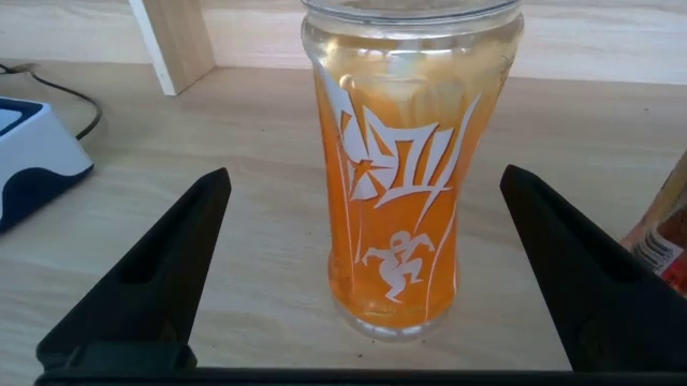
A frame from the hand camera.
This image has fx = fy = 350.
depth from camera for the spot at pixel (634, 173)
Options: 165 millimetres | 278 millimetres
-> 278 millimetres
Estimate the distance from the camera to the spot at pixel (622, 182).
Options: 271 millimetres | 36 millimetres | 138 millimetres | 71 millimetres
-> 271 millimetres
Give me the depth of the bottle at (397, 182).
Options: 122 millimetres | 191 millimetres | 298 millimetres
-> 122 millimetres
Is it the spot at pixel (260, 341) or the spot at pixel (380, 173) that's farther from the camera?
Options: the spot at pixel (380, 173) | the spot at pixel (260, 341)
-> the spot at pixel (260, 341)
